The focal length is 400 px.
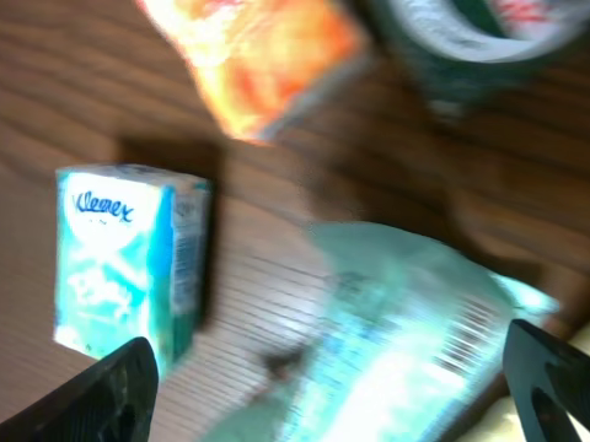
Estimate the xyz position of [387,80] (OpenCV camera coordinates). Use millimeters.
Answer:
(33, -50, 140)

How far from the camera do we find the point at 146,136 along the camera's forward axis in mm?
172

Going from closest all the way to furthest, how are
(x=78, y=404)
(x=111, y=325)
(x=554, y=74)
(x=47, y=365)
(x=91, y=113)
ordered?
1. (x=78, y=404)
2. (x=554, y=74)
3. (x=111, y=325)
4. (x=91, y=113)
5. (x=47, y=365)

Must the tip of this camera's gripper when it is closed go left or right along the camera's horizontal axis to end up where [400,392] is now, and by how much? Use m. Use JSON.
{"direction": "right", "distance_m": 0.026}

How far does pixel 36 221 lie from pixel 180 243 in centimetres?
9.4

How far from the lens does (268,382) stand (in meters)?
0.169

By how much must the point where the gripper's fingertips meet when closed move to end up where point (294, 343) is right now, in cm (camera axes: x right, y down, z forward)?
(-0.6, 1.5, 6.8)

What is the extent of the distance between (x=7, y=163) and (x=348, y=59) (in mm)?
171

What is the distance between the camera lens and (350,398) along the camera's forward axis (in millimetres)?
119

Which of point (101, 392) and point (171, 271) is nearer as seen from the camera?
point (101, 392)

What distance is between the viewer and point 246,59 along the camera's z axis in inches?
4.80

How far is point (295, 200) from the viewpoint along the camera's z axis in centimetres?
15.6

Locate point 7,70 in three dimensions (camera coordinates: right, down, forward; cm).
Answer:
(-13.1, -6.9, 18.8)

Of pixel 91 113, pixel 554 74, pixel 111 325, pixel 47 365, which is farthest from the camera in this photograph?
pixel 47 365

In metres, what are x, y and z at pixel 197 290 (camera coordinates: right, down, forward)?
(-0.039, 0.028, 0.164)

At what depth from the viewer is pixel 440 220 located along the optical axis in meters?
0.140

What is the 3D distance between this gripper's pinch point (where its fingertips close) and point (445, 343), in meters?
0.046

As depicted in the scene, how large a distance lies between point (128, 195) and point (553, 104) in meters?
0.147

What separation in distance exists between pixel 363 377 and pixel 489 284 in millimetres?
52

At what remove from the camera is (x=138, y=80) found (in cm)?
16.9

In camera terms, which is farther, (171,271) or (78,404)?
(171,271)

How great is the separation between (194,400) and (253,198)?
9.7 cm

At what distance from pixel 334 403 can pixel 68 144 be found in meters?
0.158

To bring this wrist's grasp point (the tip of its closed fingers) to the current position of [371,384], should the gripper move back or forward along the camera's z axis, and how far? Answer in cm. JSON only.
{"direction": "forward", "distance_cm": 2.3}

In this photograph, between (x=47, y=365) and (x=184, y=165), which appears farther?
(x=47, y=365)

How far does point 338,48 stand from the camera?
4.53 inches

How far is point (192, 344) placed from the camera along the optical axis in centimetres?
17.7
